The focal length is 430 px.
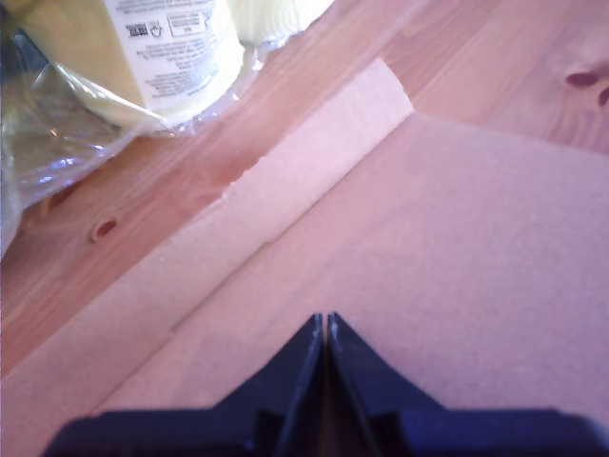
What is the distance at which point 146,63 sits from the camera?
0.24m

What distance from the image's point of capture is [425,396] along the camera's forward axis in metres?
0.08

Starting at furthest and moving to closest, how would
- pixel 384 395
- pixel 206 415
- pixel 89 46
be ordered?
pixel 89 46
pixel 384 395
pixel 206 415

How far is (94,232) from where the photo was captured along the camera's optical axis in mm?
258

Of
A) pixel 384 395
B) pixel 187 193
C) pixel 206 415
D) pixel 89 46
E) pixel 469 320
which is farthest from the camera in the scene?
pixel 187 193

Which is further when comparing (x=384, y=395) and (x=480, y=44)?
(x=480, y=44)

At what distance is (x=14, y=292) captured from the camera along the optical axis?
246mm

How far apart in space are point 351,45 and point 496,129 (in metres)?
0.12

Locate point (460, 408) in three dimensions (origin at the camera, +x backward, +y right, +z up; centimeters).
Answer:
(-16.8, 5.8, -6.8)

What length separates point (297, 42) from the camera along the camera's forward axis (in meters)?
0.32

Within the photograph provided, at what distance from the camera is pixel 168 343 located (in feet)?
0.68

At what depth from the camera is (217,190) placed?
0.26 metres

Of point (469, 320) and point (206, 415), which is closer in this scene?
point (206, 415)

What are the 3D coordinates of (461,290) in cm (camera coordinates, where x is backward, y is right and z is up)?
(-19.3, 6.8, -2.6)

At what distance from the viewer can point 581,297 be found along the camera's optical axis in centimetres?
18.3

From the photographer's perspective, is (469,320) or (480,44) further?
(480,44)

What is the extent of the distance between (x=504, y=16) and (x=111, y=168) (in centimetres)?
28.0

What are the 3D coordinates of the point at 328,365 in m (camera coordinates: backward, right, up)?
(-0.118, 0.005, -0.036)

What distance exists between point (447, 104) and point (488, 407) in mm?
171

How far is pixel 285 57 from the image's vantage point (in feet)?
1.02

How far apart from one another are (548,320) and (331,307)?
0.09 m

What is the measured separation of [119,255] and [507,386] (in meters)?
0.21

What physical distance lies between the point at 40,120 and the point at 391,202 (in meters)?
0.20
